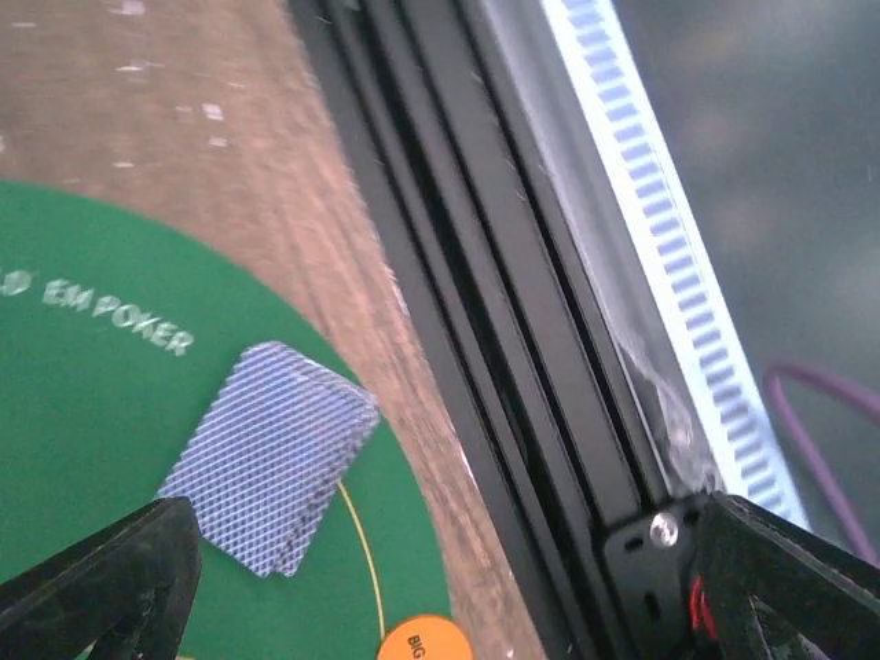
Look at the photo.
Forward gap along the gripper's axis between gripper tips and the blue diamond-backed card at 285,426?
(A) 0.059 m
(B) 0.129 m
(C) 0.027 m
B
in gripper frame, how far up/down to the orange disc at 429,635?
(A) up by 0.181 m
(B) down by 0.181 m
B
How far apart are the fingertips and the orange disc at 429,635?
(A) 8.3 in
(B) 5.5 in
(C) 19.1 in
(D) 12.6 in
A
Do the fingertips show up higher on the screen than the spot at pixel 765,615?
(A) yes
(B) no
A
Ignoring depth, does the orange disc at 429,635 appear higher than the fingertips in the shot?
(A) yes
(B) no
B
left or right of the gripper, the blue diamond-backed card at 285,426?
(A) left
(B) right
A
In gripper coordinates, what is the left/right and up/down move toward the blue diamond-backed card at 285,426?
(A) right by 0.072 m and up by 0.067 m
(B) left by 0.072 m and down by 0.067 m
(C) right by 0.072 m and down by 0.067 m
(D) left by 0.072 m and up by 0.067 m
B
